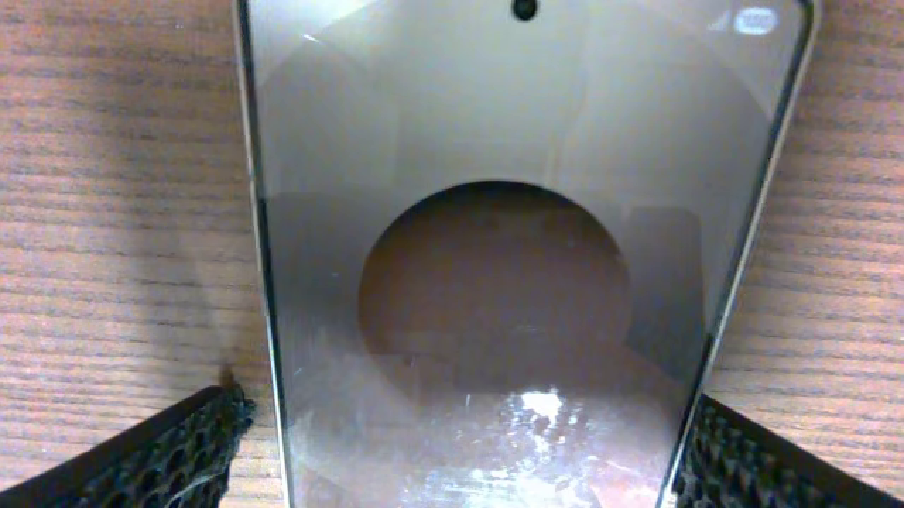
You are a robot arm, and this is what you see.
1. fingertips to the phone near [513, 150], full move in tool frame pls
Measure in inches.
The move is 0.4 inches right, 2.1 inches up and 0.2 inches forward.
